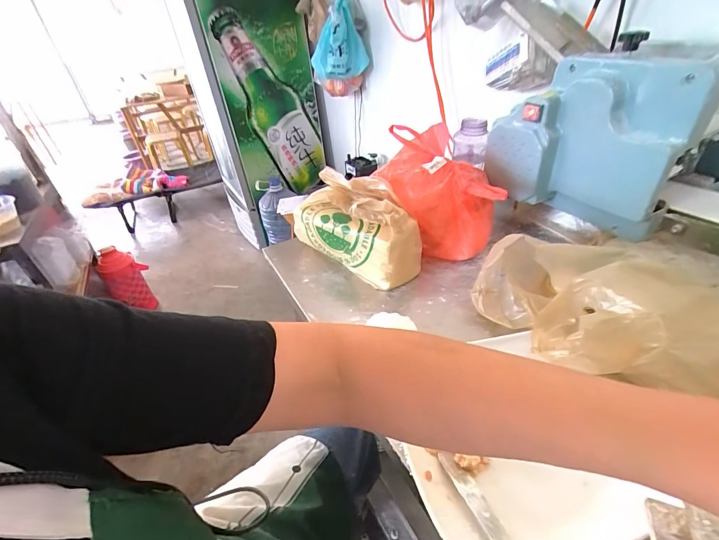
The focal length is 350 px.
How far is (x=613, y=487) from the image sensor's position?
32.5cm

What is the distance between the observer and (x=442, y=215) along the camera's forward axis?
0.662 m

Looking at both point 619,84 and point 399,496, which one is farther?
point 399,496

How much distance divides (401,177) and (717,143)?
0.536 meters

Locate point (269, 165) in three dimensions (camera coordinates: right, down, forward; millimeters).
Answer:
(-496, -577, 1931)

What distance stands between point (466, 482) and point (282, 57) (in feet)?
6.438

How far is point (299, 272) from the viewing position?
2.187 ft

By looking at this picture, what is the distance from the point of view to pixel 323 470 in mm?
595

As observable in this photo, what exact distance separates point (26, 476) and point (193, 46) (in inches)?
75.52

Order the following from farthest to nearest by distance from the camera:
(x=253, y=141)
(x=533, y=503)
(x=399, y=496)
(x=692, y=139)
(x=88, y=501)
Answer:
(x=253, y=141)
(x=399, y=496)
(x=692, y=139)
(x=533, y=503)
(x=88, y=501)

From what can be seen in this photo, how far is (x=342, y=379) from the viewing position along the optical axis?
23.8 cm

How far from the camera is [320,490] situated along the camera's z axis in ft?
1.825

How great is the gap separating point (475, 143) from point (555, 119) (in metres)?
0.240

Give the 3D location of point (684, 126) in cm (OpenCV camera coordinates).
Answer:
(45.6, -20.1, 49.1)

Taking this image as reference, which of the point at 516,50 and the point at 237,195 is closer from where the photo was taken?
the point at 516,50

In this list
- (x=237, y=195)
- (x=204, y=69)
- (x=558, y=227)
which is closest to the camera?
(x=558, y=227)

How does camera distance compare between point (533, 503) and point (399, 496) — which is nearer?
point (533, 503)

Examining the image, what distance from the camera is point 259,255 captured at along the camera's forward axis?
224.7 centimetres

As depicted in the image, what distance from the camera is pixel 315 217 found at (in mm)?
637

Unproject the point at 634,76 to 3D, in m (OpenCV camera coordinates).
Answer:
(0.413, -0.290, 0.526)

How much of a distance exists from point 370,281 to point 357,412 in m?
0.376

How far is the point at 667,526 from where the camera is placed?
0.873ft

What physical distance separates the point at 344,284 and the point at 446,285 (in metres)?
0.181
